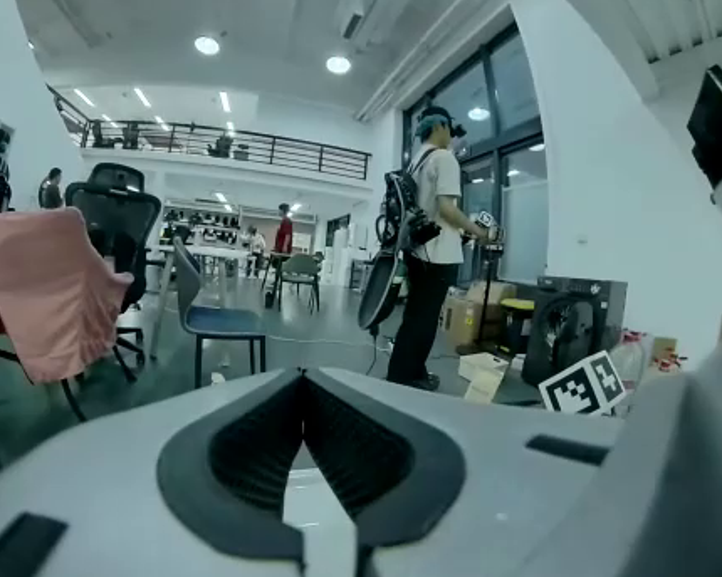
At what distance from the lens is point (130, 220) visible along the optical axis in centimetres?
95.7

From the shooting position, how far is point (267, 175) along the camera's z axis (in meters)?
5.174

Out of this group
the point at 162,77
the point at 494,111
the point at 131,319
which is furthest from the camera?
the point at 162,77

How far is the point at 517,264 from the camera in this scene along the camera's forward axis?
3222mm

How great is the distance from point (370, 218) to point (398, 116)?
2553 millimetres

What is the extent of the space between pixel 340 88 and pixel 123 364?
6990mm

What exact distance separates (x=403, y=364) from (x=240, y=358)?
42.78 inches

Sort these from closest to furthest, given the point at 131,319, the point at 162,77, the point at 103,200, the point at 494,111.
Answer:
the point at 103,200, the point at 131,319, the point at 494,111, the point at 162,77

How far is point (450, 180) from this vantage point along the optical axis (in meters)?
1.236

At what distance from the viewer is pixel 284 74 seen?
459.3cm

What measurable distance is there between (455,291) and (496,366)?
1.534 meters

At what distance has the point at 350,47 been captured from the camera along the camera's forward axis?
13.342 ft

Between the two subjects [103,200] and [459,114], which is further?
[459,114]

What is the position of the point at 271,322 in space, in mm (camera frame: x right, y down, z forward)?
(-939, 389, 2597)

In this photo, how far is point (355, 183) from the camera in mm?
5956

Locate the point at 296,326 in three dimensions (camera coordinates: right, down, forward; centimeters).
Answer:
(-66.6, 41.2, 262.7)

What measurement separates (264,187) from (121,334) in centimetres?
505.5

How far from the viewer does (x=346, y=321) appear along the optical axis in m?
3.190

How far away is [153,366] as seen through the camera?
1.194 m

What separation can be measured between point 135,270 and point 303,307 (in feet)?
8.260

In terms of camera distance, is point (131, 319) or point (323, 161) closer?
point (131, 319)

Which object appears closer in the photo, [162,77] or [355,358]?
[355,358]

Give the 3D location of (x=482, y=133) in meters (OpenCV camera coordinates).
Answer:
(2.033, -2.316, 3.507)
